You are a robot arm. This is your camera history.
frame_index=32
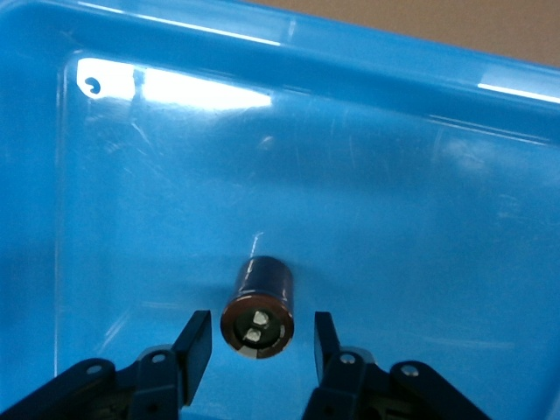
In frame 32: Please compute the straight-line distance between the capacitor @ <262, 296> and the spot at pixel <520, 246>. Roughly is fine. 5 inches
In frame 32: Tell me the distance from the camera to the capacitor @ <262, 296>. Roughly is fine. 5 inches
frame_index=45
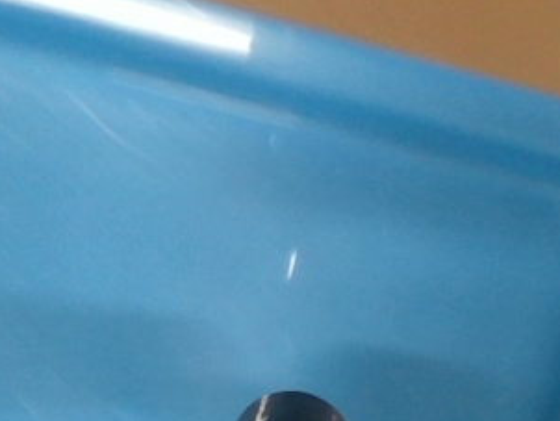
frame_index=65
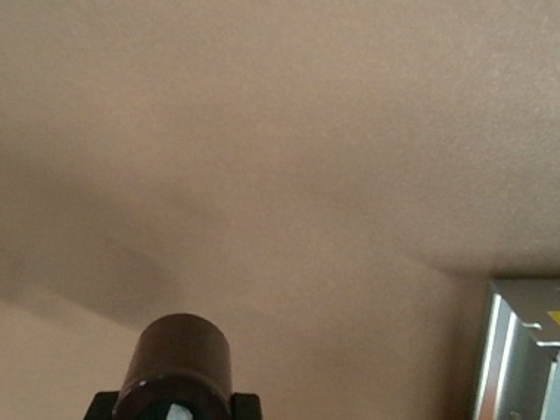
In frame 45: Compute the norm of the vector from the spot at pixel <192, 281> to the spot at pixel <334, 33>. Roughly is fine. 3 inches
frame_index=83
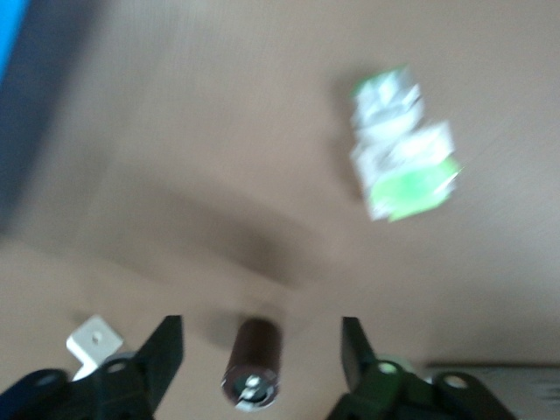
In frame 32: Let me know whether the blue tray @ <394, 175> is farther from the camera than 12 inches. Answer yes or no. No
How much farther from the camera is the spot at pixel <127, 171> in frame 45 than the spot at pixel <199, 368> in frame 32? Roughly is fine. 3 inches
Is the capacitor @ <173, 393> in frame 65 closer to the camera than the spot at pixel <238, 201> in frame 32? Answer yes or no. Yes
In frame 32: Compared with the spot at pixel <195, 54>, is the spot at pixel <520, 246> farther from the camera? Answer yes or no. Yes
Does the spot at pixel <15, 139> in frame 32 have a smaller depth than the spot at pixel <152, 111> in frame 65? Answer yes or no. Yes
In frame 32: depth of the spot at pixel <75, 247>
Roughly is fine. 7 inches
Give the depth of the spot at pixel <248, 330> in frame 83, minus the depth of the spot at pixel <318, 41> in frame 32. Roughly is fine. 3 inches
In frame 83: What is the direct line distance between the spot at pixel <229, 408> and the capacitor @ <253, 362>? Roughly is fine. 3 inches
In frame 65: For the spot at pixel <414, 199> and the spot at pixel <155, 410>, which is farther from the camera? The spot at pixel <414, 199>
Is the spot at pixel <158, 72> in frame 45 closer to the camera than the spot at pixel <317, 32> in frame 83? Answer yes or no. No
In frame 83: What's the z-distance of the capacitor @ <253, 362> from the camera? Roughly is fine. 7 inches
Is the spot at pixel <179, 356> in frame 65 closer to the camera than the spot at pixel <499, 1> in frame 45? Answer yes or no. Yes
